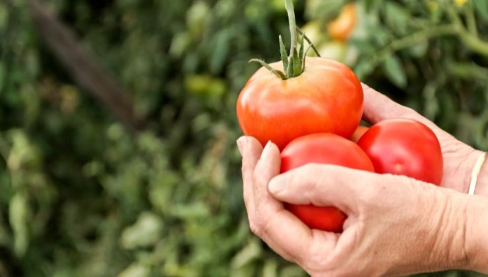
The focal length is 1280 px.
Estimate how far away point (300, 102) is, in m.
0.801
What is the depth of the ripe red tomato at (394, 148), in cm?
80.1
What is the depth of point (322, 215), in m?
0.775
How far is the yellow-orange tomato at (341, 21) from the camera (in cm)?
108.9
